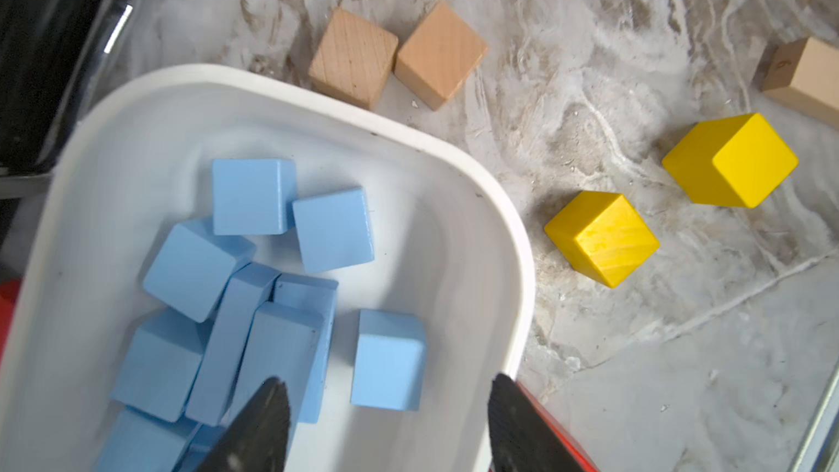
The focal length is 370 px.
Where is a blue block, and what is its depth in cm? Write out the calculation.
Location: (255, 195)
Edges: (254, 159), (254, 234)
Span in the image = 234 - 159 = 75 px
Physical span ≈ 2.9 cm
Depth = focal length · physical span / span in the image = 370 · 2.9 / 75 = 14.3 cm
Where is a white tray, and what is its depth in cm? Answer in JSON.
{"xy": [512, 242], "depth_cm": 12.5}
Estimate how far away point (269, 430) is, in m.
0.080
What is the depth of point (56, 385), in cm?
13.5
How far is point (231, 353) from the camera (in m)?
0.155
